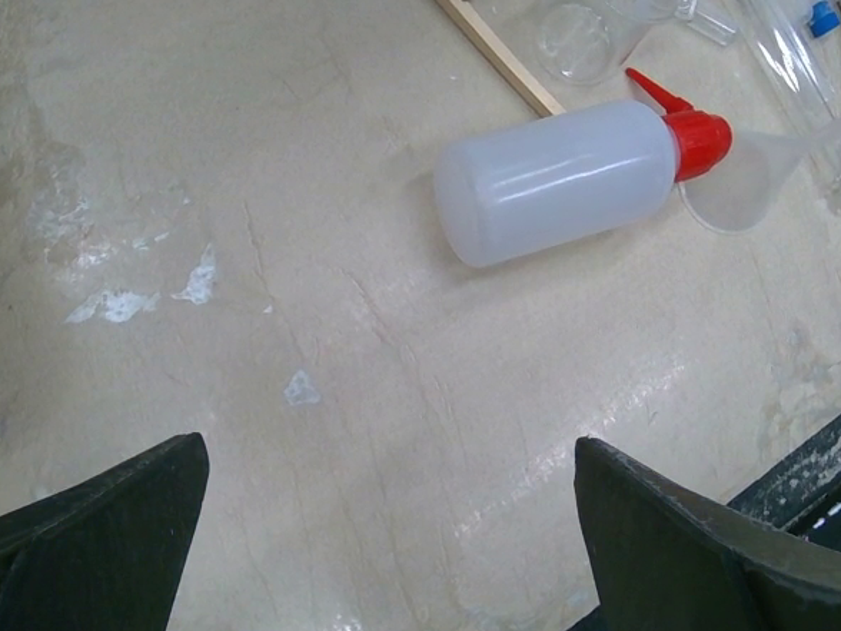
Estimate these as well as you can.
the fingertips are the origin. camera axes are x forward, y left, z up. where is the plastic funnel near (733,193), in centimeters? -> [20.1, -18.6, 11.1]
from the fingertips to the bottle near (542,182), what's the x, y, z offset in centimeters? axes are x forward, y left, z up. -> [12.2, -6.2, 9.6]
